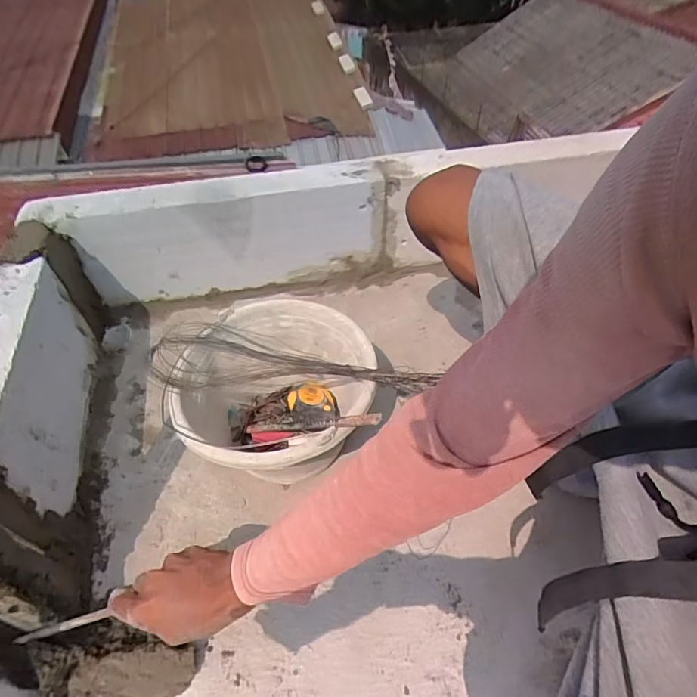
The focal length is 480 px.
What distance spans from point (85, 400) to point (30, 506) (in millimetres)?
220

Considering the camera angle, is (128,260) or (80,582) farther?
(128,260)

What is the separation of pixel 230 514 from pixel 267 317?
0.271 metres

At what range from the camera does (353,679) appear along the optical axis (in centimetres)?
50.9

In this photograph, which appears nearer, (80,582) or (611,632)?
(611,632)

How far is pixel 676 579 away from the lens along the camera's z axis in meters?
0.296

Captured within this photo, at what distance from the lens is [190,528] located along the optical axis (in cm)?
62.4

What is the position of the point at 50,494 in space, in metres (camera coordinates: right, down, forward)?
(-0.360, 0.176, 0.577)

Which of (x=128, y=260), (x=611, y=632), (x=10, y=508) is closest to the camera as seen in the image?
(x=611, y=632)

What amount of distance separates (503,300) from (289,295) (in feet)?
1.688

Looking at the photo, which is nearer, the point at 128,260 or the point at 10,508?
the point at 10,508

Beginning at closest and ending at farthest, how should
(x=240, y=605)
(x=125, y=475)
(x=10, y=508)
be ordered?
1. (x=240, y=605)
2. (x=10, y=508)
3. (x=125, y=475)

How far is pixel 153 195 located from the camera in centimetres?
77.0

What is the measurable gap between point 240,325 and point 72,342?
0.271 m

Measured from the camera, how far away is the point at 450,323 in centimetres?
86.1

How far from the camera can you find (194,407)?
665 mm

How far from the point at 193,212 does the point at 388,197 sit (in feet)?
1.068

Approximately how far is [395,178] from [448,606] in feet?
2.128

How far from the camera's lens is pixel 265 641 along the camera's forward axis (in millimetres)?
533

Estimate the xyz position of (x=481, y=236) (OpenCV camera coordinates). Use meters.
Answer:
(0.142, -0.119, 0.508)

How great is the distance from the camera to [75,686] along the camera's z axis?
1.605ft

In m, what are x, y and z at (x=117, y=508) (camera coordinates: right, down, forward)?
(-0.312, 0.216, 0.646)

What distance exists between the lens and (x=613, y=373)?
0.841ft
